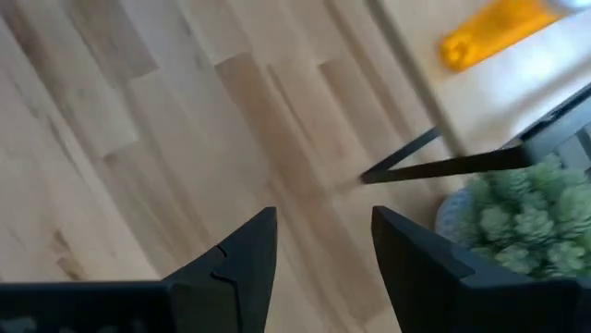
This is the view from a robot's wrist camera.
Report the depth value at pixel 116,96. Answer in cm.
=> 25.9 cm
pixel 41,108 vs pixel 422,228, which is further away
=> pixel 41,108
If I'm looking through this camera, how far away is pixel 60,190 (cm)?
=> 24.2 cm
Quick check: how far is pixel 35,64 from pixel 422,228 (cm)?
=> 32.1 cm
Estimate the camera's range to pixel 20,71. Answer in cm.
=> 24.4 cm
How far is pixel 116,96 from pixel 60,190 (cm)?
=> 8.9 cm
